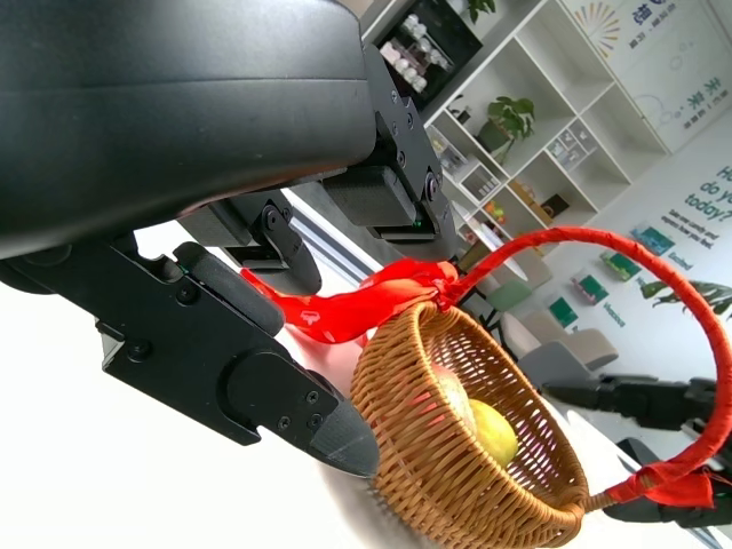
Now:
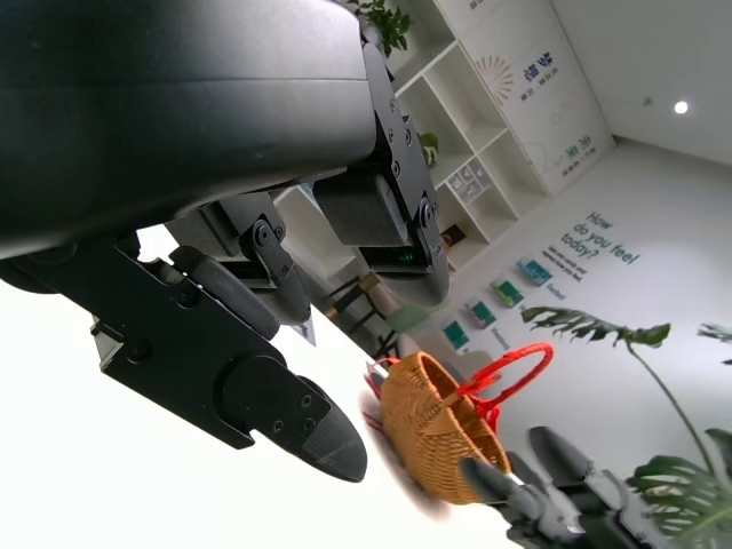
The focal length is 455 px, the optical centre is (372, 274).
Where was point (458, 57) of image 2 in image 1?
[553, 11]
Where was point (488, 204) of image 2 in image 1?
[595, 169]
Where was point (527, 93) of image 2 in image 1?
[638, 38]
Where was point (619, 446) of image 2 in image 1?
out of view
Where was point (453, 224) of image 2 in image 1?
[554, 194]
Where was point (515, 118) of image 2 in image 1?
[623, 69]
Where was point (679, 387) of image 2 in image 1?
out of view
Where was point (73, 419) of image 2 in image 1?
[215, 447]
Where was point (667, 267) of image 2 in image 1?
out of view
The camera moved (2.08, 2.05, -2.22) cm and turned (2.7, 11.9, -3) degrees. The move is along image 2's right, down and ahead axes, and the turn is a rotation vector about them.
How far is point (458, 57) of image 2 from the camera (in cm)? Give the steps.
In image 1: (553, 11)
Lens distortion: small
With the camera's turn undone = (553, 11) rotated by (-2.7, -11.9, 3) degrees = (459, 60)
Shift in y = 60 - 57 = 3 px, too small to triangulate
Estimated depth ≈ 352.8 cm
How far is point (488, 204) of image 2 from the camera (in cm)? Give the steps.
In image 1: (595, 169)
Lens distortion: small
With the camera's turn undone = (595, 169) rotated by (-2.7, -11.9, 3) degrees = (490, 207)
Shift in y = 207 - 204 = 3 px, too small to triangulate
Estimated depth ≈ 428.6 cm
